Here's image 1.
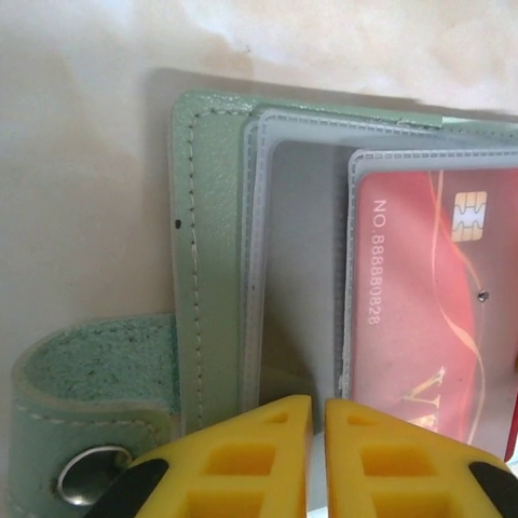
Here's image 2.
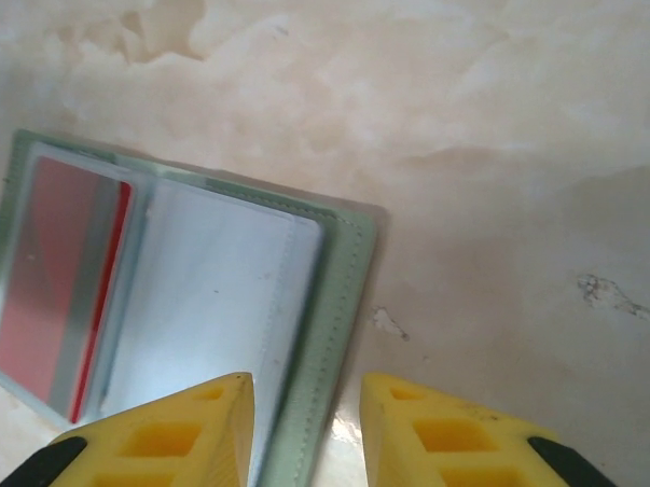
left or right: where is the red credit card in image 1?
Right.
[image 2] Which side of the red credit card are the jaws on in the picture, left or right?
Right.
